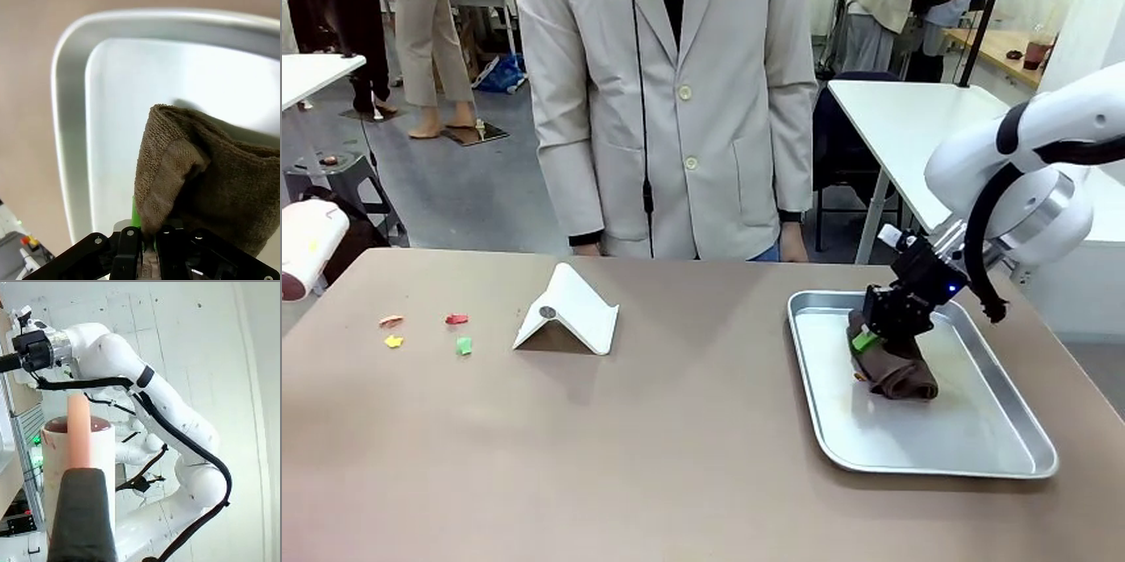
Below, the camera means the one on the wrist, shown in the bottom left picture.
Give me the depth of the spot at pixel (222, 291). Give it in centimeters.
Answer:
approx. 394.1 centimeters
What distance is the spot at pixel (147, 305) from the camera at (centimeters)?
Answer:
approx. 392.0 centimeters
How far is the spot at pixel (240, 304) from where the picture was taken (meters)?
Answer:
approx. 3.913 meters
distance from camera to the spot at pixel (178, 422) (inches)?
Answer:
approx. 36.8 inches
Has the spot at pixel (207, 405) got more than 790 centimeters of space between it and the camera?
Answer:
no
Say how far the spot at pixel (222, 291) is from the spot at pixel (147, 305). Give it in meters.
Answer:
approx. 0.742 meters
